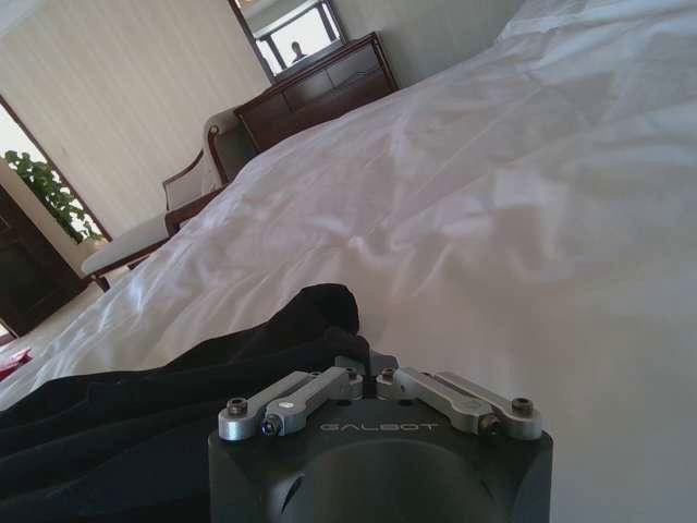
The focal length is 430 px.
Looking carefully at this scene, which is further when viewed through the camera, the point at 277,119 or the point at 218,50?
the point at 218,50

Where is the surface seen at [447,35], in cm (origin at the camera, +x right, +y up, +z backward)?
(76.8, 171.0, -315.8)

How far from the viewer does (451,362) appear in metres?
0.250

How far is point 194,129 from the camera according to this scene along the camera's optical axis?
3.767 meters

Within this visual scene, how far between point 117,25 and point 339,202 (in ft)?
12.568

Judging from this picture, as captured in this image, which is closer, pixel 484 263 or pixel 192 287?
pixel 484 263

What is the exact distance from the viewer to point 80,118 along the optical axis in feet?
12.642

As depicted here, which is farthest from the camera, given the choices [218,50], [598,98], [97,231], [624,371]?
[97,231]

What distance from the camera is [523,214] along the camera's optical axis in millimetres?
347

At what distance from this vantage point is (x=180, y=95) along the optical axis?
3642 millimetres

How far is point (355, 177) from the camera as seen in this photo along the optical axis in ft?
2.300

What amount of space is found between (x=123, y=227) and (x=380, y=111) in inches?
155.21

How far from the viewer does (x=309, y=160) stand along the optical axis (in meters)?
1.035

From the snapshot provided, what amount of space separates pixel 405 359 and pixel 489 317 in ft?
0.193

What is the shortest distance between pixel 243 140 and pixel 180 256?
2880 mm

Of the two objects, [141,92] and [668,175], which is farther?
[141,92]

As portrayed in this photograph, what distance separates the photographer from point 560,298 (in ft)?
0.830

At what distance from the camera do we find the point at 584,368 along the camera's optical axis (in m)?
0.204

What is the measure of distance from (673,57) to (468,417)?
578mm

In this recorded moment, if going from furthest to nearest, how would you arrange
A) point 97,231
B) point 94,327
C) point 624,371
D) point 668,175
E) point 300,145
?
point 97,231 → point 300,145 → point 94,327 → point 668,175 → point 624,371

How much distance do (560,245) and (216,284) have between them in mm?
438

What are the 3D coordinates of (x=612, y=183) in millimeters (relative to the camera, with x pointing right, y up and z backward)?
(197, 60, -311)

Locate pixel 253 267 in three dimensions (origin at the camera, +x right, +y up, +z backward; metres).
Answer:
(-0.123, -0.004, -0.579)
